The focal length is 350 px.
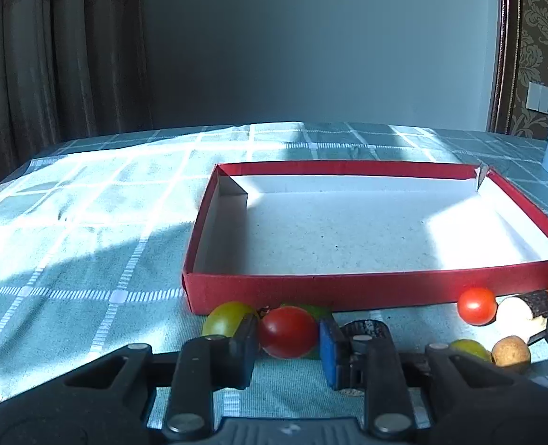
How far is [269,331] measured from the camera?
14.3 centimetres

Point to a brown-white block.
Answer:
(529, 313)

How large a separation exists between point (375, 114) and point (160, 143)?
0.812 metres

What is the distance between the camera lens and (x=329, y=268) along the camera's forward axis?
0.261 meters

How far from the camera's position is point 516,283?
8.50 inches

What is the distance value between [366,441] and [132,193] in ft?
1.256

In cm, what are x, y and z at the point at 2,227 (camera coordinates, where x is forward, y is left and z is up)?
(32.1, 31.7, -0.2)

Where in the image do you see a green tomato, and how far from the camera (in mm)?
(227,319), 178 mm

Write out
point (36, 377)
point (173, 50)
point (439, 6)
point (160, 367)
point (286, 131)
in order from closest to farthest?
1. point (160, 367)
2. point (36, 377)
3. point (286, 131)
4. point (439, 6)
5. point (173, 50)

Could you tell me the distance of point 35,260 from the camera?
270 mm

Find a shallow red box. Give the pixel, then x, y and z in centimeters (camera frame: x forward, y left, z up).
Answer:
[394, 289], at (21.0, -7.5, -4.2)

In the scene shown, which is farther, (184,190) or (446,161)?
(446,161)

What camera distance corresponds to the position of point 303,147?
20.29 inches

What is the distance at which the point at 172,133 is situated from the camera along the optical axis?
0.612m

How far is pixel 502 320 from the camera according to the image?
19.2cm

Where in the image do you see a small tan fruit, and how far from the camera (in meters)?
(510, 352), 0.159 meters

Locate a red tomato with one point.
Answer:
(287, 332)

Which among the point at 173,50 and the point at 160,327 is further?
the point at 173,50

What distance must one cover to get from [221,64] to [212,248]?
1.047 meters

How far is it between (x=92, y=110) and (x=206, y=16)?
0.512 metres

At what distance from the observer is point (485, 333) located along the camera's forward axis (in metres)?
0.198

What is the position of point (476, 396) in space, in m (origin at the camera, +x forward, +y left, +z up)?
(0.061, -0.044, -0.038)
